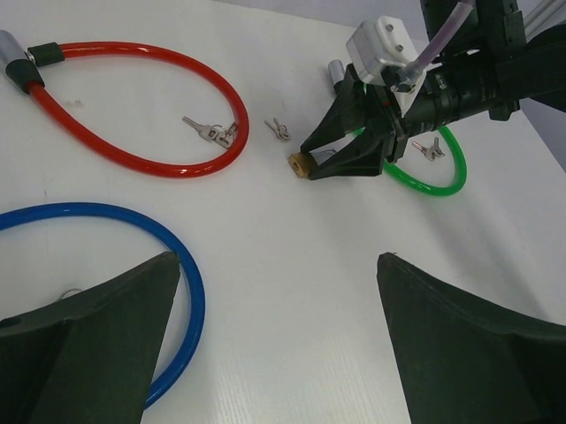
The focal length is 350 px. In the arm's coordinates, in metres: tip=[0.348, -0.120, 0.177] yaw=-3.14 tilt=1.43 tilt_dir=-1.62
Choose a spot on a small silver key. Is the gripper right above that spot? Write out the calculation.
Small silver key: pixel (209, 132)
Spot straight below the gripper: (202, 336)
Offset right in the picture ≈ -0.021 m (measured parallel to the ground, though from here the point appears right of the landing spot)
Offset up in the picture ≈ 0.211 m
Picture right, in the arm's axes = (cos(yaw), sin(yaw)) = (cos(-3.14), sin(-3.14)) = (-1.000, -0.002)
Picture up, in the arm's axes = (-sin(yaw), cos(yaw)) = (0.002, -1.000)
Move = offset right × picture right + offset up × picture up = -0.021 × (-1.000, -0.002) + 0.211 × (0.002, -1.000) = (0.021, -0.211) m
Goal = tip + move = (0.348, -0.120) + (0.021, -0.211) = (0.369, -0.331) m
Distance to move = √(0.021² + (-0.211)²) = 0.212 m
Lined up (within 0.02 m)? 0.212 ≥ 0.02, so no
